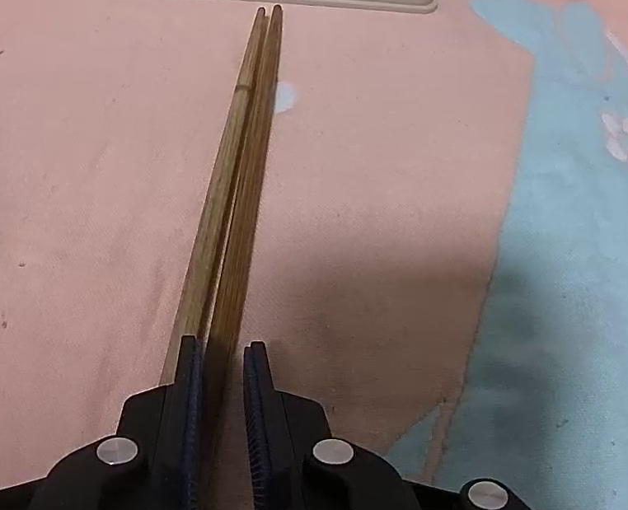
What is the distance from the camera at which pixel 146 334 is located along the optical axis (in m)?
0.13

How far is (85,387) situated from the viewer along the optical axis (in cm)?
12.3

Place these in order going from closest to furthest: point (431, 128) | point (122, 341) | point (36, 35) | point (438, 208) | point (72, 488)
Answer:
point (72, 488), point (122, 341), point (438, 208), point (431, 128), point (36, 35)

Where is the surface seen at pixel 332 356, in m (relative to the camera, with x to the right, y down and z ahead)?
(0.005, 0.027, 0.135)

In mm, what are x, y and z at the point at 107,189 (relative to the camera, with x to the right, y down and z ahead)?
(-70, -22, 162)

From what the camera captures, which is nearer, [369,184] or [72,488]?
[72,488]

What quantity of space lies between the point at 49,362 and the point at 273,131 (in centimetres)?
11.4

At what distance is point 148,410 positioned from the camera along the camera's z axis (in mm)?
88

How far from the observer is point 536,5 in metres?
0.28

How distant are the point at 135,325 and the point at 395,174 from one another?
102 mm

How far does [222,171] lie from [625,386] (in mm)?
154

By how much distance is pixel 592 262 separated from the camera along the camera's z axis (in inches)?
6.46

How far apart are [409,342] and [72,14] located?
238 mm

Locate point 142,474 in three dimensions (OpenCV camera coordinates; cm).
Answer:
(-2.5, 3.5, 7.1)

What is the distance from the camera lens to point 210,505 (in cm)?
11.1

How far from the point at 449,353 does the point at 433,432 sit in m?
0.02

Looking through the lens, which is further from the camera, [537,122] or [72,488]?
[537,122]

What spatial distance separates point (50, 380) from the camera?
0.12m

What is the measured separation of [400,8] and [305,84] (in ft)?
0.30

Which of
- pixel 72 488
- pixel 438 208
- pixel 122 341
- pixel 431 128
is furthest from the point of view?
pixel 431 128

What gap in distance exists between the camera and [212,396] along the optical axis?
0.409 ft

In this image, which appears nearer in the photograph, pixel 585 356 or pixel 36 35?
pixel 585 356

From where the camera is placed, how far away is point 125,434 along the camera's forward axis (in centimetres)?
8.1
